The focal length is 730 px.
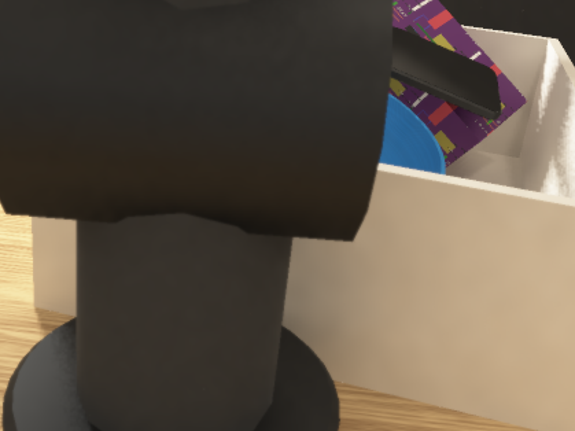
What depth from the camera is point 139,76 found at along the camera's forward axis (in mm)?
203

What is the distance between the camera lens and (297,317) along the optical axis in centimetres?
37.4

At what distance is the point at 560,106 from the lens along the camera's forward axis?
54.8cm

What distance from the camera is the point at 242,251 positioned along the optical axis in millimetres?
249

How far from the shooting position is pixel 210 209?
23.1 cm

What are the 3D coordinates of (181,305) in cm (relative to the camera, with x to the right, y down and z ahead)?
(-3.6, 3.1, 25.0)

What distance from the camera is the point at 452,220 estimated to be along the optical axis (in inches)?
13.14

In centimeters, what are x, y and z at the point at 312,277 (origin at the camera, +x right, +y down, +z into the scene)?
(1.2, 3.0, 36.3)

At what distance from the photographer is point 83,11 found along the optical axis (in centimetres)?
20.1

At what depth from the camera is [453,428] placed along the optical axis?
364 millimetres

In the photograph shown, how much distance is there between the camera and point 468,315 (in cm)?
35.2

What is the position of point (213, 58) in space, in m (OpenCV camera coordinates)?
(-0.021, -0.045, 0.204)
